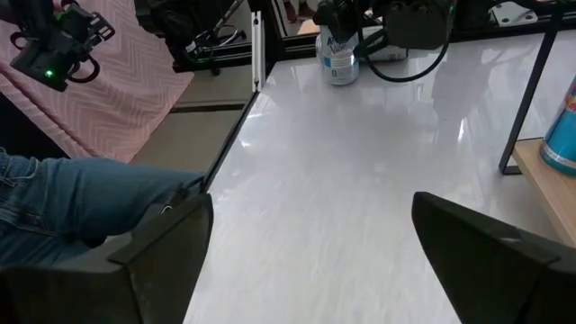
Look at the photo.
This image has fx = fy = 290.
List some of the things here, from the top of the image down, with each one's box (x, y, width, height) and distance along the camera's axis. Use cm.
- pink blanket: [0, 0, 194, 162], 188.6 cm
- blue can: [540, 77, 36, 99], 24.5 cm
- wooden shelf: [513, 139, 63, 108], 24.4 cm

